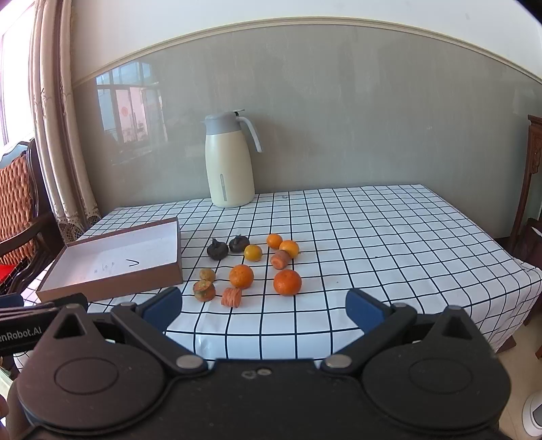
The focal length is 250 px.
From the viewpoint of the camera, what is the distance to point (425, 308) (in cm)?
30.0

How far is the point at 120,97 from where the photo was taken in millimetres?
683

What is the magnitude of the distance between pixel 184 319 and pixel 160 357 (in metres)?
0.32

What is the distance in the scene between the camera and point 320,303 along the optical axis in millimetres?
353

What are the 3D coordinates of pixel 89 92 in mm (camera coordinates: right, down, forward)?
(-661, -516, 668)

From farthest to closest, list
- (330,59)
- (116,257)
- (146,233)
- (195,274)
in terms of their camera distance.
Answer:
(330,59), (146,233), (116,257), (195,274)

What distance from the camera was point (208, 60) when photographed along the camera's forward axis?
0.63 meters

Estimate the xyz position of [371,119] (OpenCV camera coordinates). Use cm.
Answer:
(32.6, -34.3, 68.2)

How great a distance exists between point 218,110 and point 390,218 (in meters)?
0.58

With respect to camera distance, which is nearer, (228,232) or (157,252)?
(157,252)

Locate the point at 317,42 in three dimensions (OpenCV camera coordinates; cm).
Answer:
(15.1, -56.0, 58.9)

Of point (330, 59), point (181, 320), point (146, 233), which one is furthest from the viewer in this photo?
point (330, 59)

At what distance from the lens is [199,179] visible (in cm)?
80.5

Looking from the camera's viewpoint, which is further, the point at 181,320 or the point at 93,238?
the point at 93,238

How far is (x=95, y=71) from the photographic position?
633 mm

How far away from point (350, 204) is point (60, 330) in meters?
0.68

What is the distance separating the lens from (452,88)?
58.8 cm

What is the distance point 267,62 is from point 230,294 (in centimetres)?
65.1

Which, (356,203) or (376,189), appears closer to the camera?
(356,203)

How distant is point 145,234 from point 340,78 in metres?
0.70

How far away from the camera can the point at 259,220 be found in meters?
0.63

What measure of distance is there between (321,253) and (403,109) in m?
0.57

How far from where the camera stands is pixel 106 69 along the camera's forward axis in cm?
63.3
